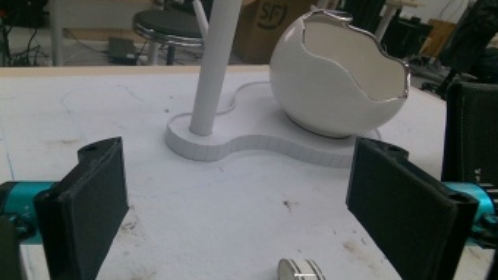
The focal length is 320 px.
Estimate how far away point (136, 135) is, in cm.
27.7
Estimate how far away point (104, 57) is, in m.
2.177
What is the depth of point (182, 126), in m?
0.278
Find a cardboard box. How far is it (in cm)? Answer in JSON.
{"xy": [268, 13], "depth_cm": 245.5}
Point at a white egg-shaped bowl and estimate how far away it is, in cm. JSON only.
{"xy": [340, 84], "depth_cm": 26.4}
